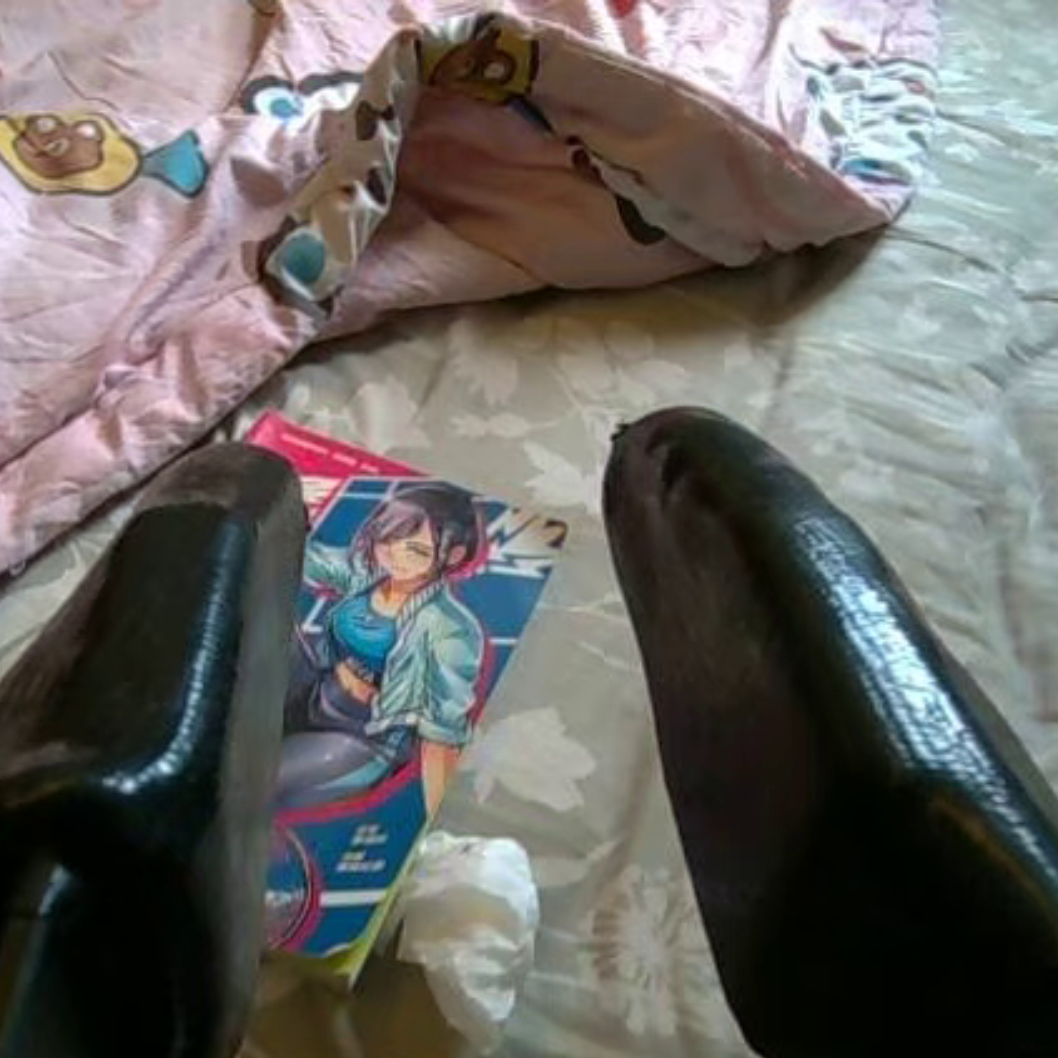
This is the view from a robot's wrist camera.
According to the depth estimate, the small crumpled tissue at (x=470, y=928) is 13 inches from the camera.
